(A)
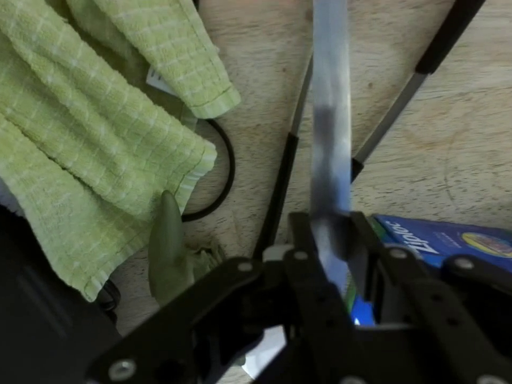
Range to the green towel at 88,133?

That's 0.236 m.

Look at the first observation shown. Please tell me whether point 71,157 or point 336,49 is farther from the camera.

Point 71,157 is more distant.

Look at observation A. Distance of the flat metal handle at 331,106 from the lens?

Approximately 0.159 m.

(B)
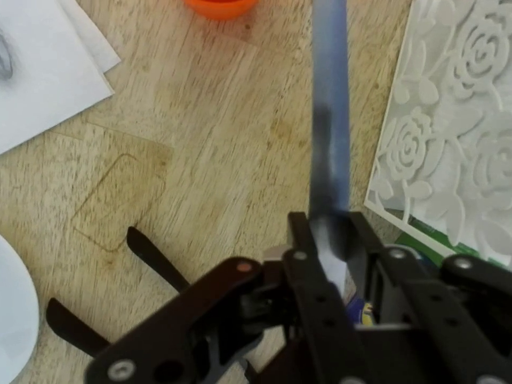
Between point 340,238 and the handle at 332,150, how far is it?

Around 0.038 m.

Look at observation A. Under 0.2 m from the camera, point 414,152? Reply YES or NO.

NO

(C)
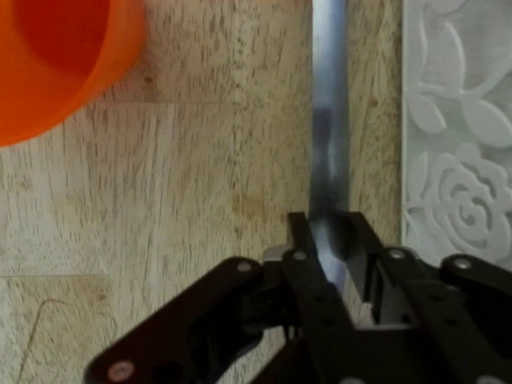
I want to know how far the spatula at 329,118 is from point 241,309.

It's about 0.089 m.

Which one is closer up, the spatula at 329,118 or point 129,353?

Going with point 129,353.

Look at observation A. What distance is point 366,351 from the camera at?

0.087 m, roughly.

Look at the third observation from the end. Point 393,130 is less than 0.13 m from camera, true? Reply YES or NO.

NO

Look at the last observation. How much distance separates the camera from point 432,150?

0.159 m from the camera.

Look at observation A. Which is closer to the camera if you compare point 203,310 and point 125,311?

Point 203,310 is nearer.

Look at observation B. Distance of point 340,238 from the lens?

It's about 0.168 m away.

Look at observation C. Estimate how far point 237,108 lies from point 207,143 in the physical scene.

roughly 0.022 m

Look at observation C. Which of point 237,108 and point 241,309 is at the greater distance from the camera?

That's point 237,108.

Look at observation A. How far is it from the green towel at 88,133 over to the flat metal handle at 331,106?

It's about 0.152 m.

